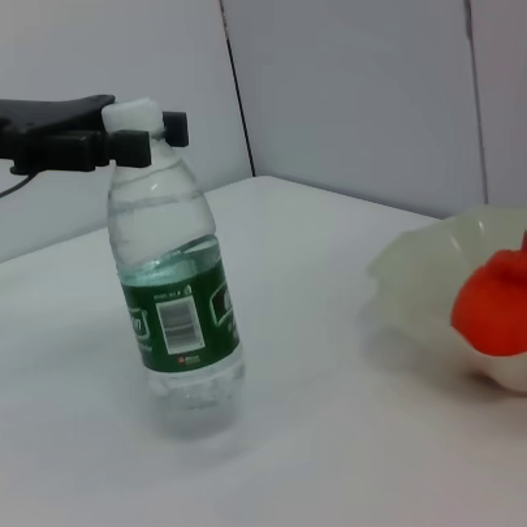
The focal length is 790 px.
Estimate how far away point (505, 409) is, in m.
0.46
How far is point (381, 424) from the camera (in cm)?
47.4
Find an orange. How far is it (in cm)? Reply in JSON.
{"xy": [514, 298], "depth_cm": 46.7}
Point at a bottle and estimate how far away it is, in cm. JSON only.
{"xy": [177, 303], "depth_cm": 44.7}
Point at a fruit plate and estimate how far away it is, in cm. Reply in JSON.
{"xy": [411, 273], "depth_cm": 56.1}
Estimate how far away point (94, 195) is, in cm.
98.7
